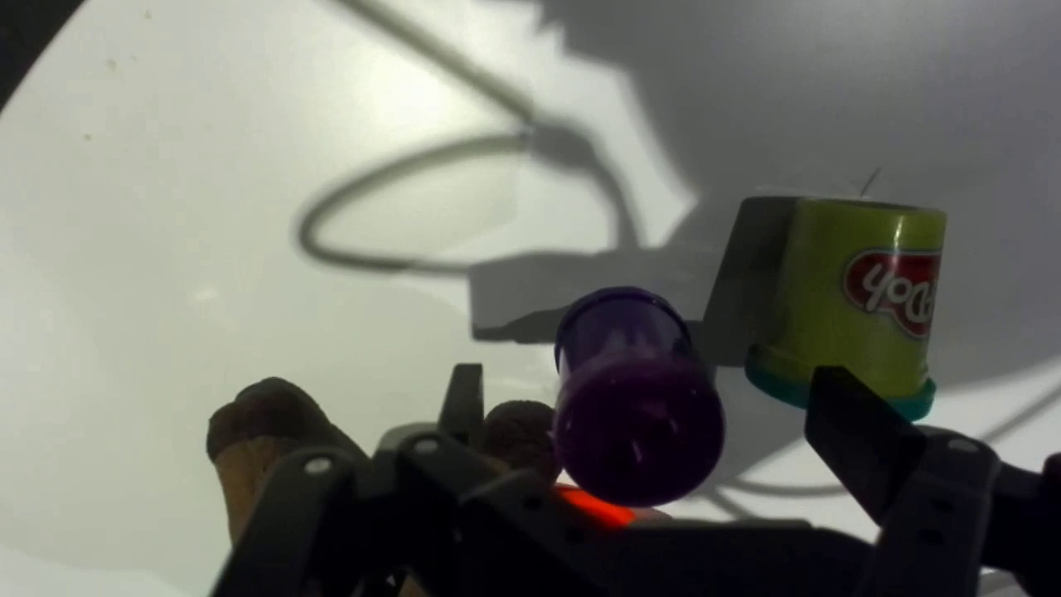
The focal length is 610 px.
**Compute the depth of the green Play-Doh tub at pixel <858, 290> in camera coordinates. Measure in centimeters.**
Somewhere near 16.2 centimeters.

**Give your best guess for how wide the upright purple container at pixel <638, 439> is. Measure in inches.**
Something like 1.7 inches.

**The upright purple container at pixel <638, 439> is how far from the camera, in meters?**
Its depth is about 0.164 meters.

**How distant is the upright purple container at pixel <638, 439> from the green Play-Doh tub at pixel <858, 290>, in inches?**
Just about 2.8 inches.

